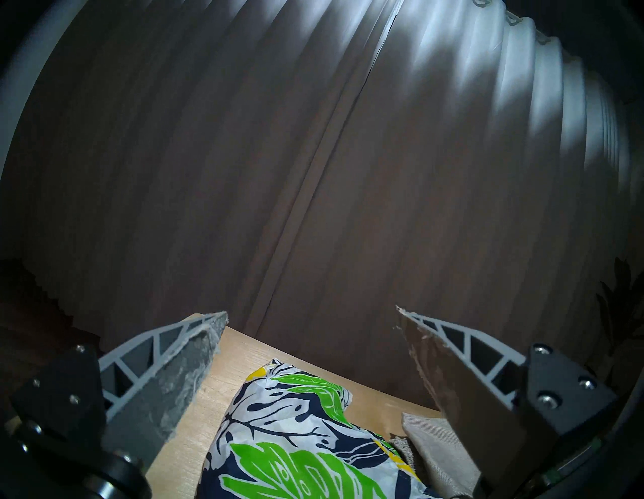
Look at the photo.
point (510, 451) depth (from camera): 1.8 in
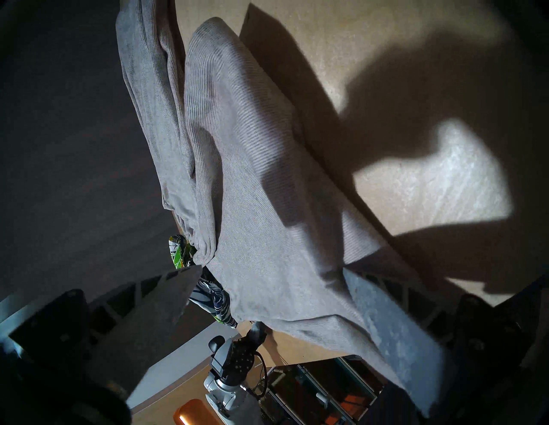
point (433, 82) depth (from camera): 2.5 in
